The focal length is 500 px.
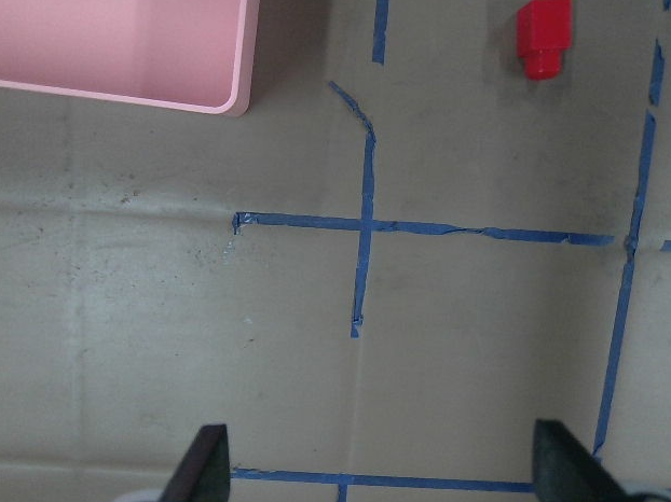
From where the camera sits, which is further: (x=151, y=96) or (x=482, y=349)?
(x=482, y=349)

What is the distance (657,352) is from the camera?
1.502 feet

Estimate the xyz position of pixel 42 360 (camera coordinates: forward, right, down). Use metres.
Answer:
(0.450, -0.262, 0.098)

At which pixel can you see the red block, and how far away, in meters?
[542, 36], 0.384 meters

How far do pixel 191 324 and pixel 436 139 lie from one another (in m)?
0.27

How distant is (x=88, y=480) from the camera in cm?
46.8

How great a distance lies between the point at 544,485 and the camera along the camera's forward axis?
13.6 cm

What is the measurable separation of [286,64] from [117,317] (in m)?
0.26

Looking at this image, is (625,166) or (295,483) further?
(295,483)

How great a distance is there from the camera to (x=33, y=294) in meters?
0.44

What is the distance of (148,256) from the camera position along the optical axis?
0.44m

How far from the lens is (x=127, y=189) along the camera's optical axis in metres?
0.43

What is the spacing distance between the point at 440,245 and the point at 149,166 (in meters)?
0.26

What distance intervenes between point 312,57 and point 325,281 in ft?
0.62

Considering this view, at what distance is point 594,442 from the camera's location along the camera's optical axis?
0.47 m

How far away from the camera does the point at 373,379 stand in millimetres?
457

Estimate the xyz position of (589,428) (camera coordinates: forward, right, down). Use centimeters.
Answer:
(46.8, 23.9, 16.7)
